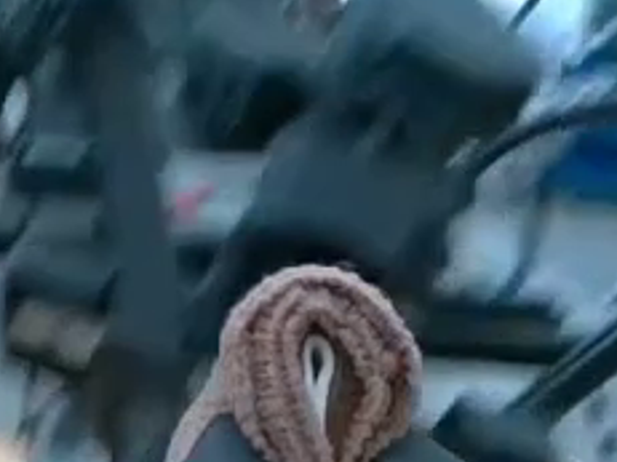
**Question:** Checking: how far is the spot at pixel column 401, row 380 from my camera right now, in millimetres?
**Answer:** 97

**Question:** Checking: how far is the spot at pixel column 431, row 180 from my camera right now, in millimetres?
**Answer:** 282

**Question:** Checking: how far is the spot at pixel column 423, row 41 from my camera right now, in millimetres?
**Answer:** 277

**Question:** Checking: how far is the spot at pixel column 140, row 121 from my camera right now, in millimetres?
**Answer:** 520

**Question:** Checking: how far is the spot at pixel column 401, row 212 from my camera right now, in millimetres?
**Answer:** 267

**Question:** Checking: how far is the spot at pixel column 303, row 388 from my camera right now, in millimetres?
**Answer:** 94

